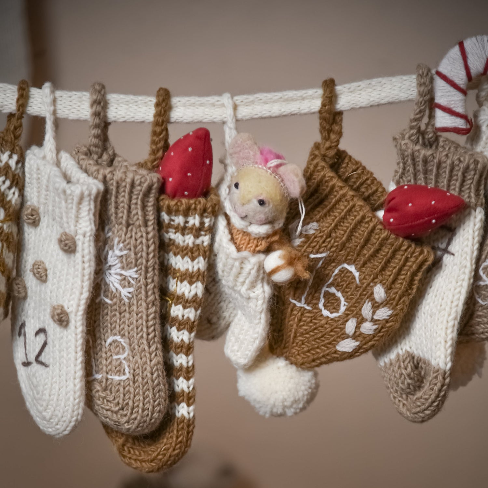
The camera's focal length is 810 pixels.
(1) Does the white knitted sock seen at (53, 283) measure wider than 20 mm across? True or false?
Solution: True.
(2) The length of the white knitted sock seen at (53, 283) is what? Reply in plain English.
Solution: Roughly 182 mm.
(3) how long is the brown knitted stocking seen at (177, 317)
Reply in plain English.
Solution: Around 199 mm, longest side.
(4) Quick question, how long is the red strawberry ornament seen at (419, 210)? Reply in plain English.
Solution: Around 42 mm long.
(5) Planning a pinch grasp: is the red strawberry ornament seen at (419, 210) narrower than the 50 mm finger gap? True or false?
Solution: True.
